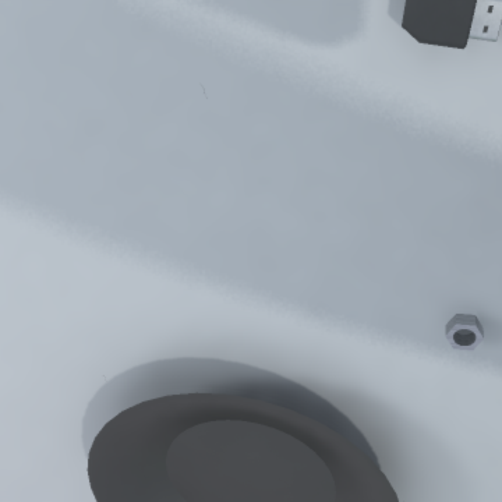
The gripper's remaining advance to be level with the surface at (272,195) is 162mm.
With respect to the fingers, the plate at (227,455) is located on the left.
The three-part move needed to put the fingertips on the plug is 36mm to the right, 23mm up and 137mm forward.
